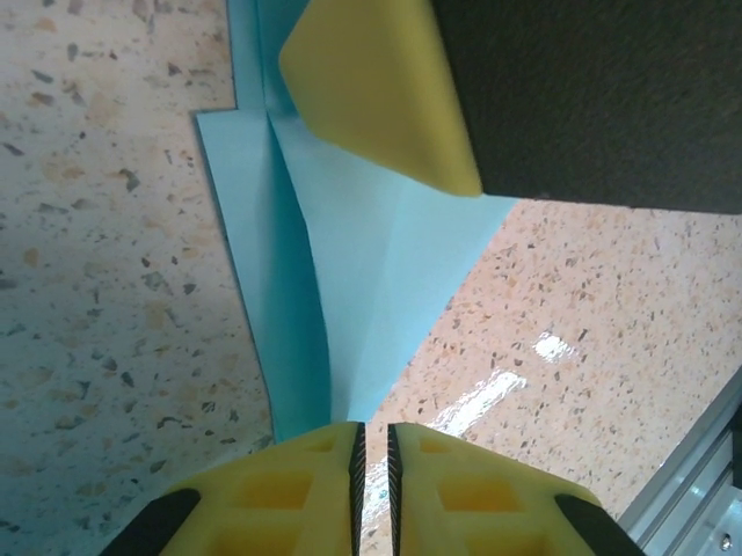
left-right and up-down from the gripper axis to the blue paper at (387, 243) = Right 0 centimeters; up 3 centimeters.
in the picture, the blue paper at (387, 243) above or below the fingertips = Above.
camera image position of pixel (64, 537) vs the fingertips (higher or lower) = Lower.
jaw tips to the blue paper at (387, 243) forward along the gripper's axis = 3 centimeters.
